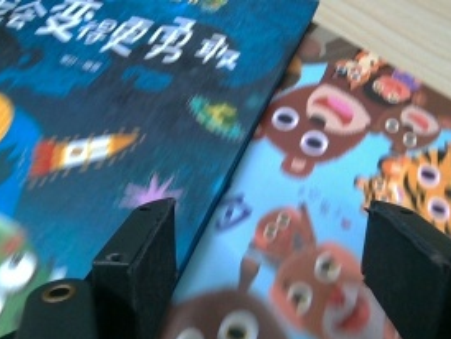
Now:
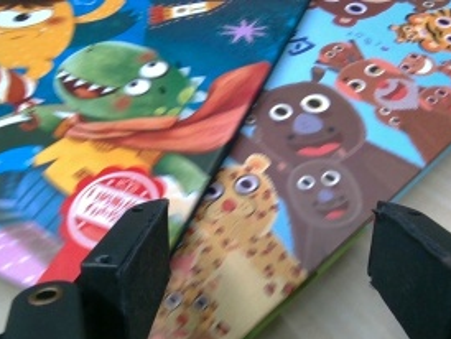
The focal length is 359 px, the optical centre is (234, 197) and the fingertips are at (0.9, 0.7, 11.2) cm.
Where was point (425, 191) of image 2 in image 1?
out of view
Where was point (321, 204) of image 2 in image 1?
out of view
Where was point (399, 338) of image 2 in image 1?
out of view
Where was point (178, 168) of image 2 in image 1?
out of view
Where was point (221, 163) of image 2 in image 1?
out of view
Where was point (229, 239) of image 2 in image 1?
out of view
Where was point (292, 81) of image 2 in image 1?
[212, 287]
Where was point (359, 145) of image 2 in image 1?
out of view
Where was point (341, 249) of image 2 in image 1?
out of view
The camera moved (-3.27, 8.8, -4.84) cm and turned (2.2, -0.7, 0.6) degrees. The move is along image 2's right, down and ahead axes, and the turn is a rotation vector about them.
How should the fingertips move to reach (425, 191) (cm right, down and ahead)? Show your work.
Same point in image 1: out of view, so can't triangulate
Estimated depth ≈ 16.6 cm
Right of the camera = (x - centre x) × depth / focal length = (425 - 234) × 16.6 / 359 = 8.8 cm
Down from the camera = (y - centre y) × depth / focal length = (191 - 197) × 16.6 / 359 = -0.3 cm
From the fingertips = (right, down, depth) - fingertips = (8.8, -0.3, 16.6) - (0.9, 0.7, 11.2) = (7.9, -1.0, 5.4) cm
Between the fingers? no
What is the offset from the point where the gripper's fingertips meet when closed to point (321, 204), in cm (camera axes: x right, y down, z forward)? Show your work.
Same point in image 1: out of view, so can't triangulate
Estimated depth ≈ 12.9 cm
Right of the camera = (x - centre x) × depth / focal length = (321 - 234) × 12.9 / 359 = 3.1 cm
Down from the camera = (y - centre y) × depth / focal length = (204 - 197) × 12.9 / 359 = 0.3 cm
From the fingertips = (right, down, depth) - fingertips = (3.1, 0.3, 12.9) - (0.9, 0.7, 11.2) = (2.2, -0.4, 1.7) cm
Between the fingers? no
